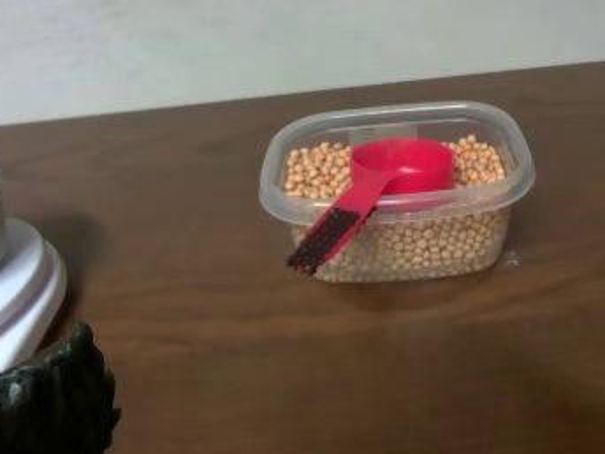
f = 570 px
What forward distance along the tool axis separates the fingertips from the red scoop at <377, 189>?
About 20.1 cm, forward only.
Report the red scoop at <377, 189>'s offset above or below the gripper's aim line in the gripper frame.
Go 6.3 cm down.
